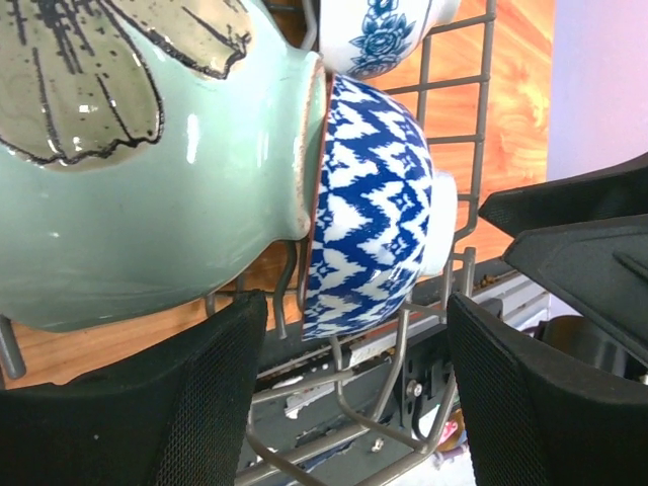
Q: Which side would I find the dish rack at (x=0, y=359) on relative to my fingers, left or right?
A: left
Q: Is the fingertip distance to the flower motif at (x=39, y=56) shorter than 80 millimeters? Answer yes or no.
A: no
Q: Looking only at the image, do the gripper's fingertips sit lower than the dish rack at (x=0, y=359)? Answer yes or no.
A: no
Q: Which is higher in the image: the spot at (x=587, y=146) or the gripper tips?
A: the spot at (x=587, y=146)
